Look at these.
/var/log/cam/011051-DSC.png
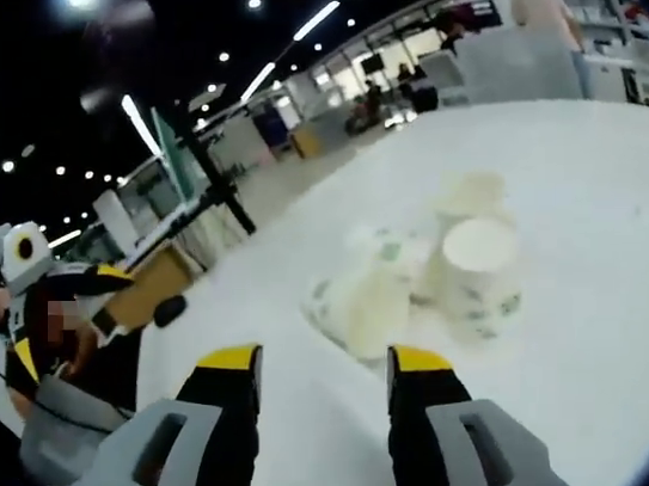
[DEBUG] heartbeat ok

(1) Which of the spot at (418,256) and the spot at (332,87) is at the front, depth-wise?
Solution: spot at (418,256)
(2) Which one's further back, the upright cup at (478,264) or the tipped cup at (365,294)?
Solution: tipped cup
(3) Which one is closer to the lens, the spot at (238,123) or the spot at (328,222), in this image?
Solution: spot at (328,222)
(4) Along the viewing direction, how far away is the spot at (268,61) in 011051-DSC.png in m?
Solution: 4.51
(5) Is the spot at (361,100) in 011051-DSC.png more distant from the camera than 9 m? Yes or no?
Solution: no
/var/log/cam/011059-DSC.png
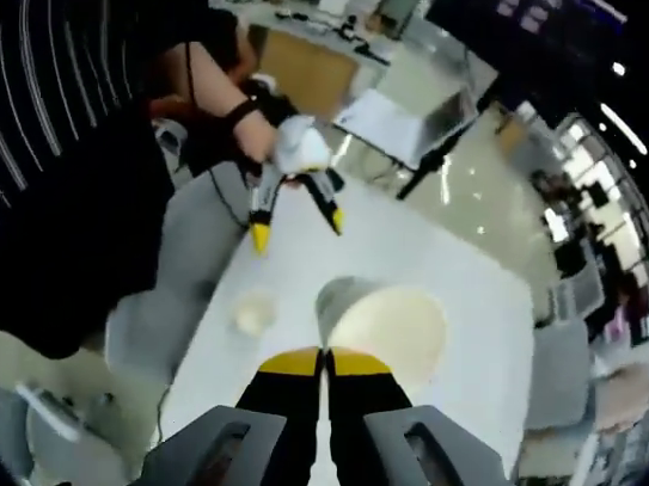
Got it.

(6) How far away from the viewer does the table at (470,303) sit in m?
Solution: 0.72
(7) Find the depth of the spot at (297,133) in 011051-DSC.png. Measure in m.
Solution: 4.87
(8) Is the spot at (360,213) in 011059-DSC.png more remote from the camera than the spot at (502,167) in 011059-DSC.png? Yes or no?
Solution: no
